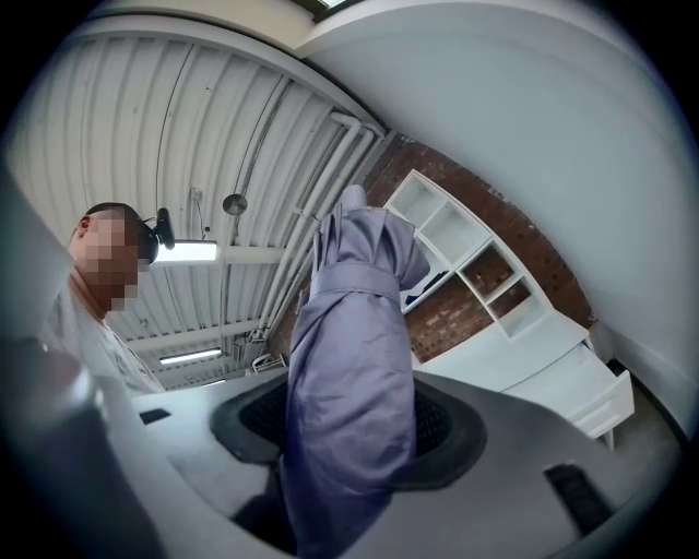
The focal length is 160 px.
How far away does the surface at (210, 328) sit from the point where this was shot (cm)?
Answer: The surface at (210, 328) sits about 232.3 centimetres away.
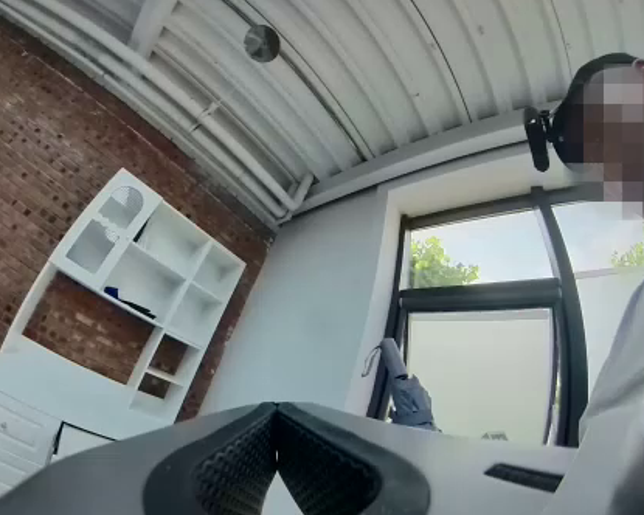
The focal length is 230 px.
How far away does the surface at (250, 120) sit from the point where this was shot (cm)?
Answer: The surface at (250, 120) sits about 171.7 centimetres away.
